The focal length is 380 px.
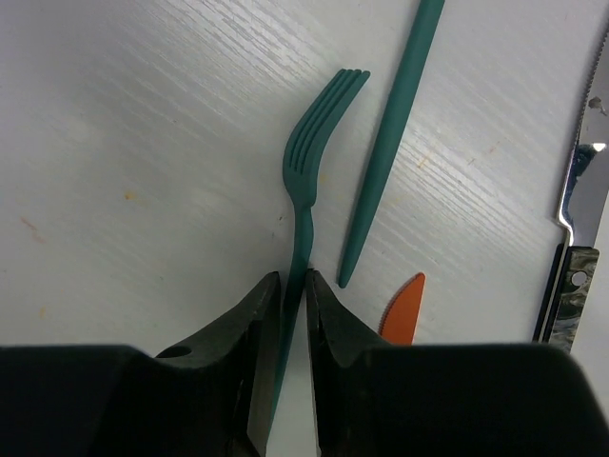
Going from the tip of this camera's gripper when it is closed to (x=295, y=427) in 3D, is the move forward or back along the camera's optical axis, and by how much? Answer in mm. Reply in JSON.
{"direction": "forward", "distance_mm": 22}

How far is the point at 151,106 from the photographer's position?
12.7cm

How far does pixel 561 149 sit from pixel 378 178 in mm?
70

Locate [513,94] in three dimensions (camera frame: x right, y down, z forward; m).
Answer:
(0.073, -0.048, 0.131)

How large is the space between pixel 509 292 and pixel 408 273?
0.04 meters

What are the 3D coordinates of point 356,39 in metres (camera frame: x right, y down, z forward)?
(0.017, -0.063, 0.124)

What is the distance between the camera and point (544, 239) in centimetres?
14.9

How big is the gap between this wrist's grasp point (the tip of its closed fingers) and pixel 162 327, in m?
0.06

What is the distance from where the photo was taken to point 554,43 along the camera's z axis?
0.13 meters

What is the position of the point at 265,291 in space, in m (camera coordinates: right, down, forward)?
(-0.013, 0.019, 0.119)

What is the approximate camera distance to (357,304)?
0.15m

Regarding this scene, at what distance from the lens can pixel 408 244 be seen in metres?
0.15

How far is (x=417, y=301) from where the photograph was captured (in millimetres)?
154

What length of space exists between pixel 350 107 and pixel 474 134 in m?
0.05

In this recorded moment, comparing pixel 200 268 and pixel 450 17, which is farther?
pixel 200 268

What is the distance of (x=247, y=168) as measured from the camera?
135 mm

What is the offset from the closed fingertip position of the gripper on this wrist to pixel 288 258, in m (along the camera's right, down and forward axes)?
(-0.002, -0.009, -0.003)

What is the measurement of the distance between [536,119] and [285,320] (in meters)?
0.12

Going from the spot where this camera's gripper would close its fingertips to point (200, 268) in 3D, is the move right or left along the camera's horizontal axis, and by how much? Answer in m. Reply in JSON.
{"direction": "left", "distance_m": 0.036}

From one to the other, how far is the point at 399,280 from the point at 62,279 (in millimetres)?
132

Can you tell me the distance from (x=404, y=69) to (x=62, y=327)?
0.535 feet

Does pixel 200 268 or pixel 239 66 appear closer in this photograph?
pixel 239 66

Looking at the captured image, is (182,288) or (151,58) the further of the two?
(182,288)

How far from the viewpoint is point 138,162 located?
0.13 metres

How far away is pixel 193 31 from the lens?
0.12 meters
